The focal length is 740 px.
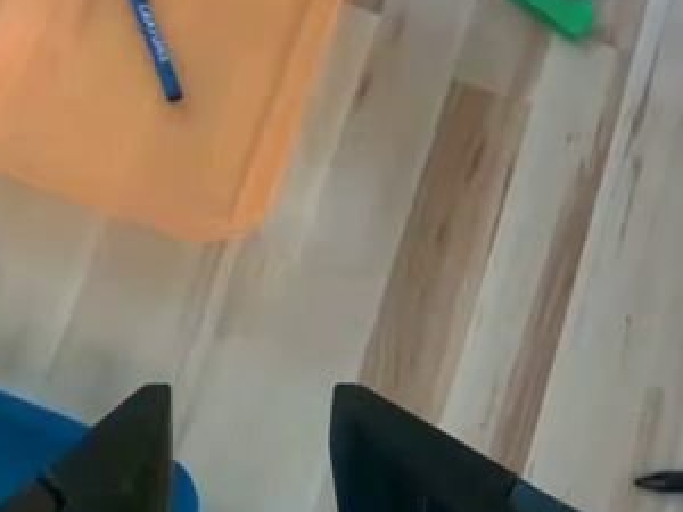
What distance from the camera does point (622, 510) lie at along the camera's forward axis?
37.0 cm

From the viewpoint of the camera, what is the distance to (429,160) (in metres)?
0.39

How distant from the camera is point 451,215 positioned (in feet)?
1.25

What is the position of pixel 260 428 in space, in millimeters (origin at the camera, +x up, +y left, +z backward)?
(-79, 37, -333)

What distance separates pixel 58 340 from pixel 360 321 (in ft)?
0.47

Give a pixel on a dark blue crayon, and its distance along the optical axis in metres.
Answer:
(146,21), 0.356 metres

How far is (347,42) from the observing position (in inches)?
15.32

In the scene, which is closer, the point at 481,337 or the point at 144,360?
the point at 144,360

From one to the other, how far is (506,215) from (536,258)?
0.084 feet

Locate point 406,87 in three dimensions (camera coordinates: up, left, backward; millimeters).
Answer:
(85, -30, -391)

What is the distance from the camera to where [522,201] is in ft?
1.29

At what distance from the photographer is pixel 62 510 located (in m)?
0.06

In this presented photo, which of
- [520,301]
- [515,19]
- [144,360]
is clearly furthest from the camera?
[515,19]

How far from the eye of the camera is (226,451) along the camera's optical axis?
1.073 feet

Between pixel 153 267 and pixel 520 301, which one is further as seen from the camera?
pixel 520 301

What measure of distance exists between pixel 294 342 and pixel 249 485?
0.226 ft

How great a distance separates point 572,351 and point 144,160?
22.6 cm

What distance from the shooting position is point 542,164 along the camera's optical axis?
40.1 cm
